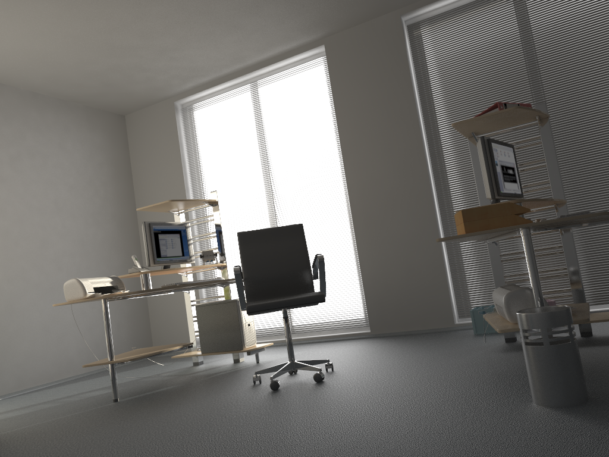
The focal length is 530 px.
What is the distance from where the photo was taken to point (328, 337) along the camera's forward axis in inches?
206

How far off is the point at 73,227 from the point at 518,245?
4444 millimetres

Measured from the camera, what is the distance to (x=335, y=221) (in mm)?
5272

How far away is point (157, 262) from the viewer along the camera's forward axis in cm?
438

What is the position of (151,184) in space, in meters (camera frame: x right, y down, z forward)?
(-1.84, -0.53, 6.36)

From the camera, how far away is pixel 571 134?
4.29 m

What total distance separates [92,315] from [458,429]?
4.66m

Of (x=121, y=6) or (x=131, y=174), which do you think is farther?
(x=131, y=174)

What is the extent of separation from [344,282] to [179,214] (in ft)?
5.80

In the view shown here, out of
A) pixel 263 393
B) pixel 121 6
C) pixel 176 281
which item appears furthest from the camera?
pixel 176 281

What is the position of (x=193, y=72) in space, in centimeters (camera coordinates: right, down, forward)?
(-119, -166, 564)

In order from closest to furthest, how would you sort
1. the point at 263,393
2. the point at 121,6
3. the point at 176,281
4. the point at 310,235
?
the point at 263,393, the point at 121,6, the point at 310,235, the point at 176,281

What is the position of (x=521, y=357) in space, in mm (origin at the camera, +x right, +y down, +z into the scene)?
(1259, 751, 3062)

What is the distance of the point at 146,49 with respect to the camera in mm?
4964

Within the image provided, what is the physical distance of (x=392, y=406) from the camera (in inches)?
95.4

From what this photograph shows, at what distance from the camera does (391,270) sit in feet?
16.2

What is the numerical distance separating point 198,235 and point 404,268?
195 cm

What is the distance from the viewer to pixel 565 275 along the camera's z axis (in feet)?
11.5

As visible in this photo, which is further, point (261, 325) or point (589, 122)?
point (261, 325)

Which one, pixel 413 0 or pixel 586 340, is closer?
pixel 586 340

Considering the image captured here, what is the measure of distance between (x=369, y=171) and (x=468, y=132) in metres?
1.53

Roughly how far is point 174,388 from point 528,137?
348 centimetres

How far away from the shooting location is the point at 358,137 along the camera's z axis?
5097 mm
